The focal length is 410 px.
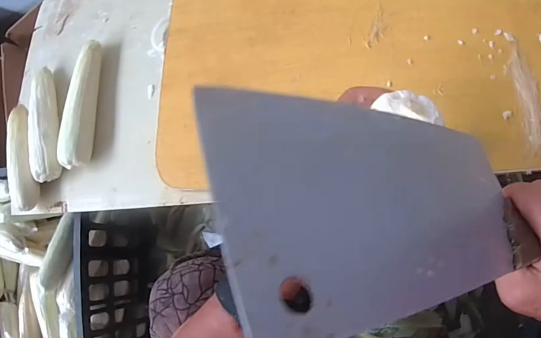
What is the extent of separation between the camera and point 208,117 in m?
0.118

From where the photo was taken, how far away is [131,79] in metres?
0.511

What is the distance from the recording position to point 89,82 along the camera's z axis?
0.509m

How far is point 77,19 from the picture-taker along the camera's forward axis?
58.5 centimetres

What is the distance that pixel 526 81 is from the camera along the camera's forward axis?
374mm

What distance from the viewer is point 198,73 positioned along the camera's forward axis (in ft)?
1.551

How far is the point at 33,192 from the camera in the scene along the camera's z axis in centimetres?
51.3

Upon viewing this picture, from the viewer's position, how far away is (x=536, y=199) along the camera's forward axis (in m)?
0.188

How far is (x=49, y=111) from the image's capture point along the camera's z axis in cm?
51.8
